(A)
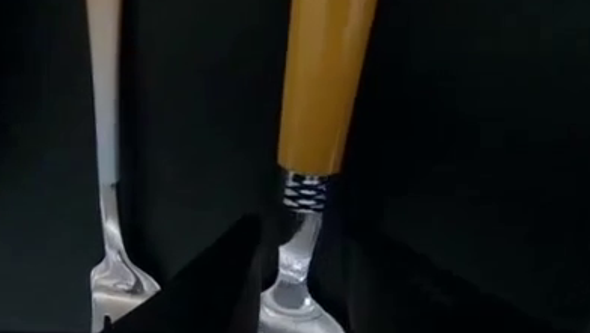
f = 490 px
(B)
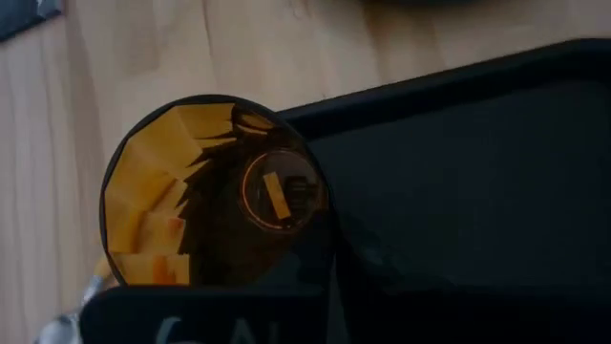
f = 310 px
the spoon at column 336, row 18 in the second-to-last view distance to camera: 3.5 inches
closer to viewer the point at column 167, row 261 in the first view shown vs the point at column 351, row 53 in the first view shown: the point at column 351, row 53 in the first view shown
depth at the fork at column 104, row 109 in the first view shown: 4.2 inches
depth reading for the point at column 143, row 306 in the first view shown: 2.6 inches
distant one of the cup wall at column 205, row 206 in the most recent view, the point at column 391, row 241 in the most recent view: the point at column 391, row 241 in the most recent view
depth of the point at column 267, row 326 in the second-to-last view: 4.6 inches
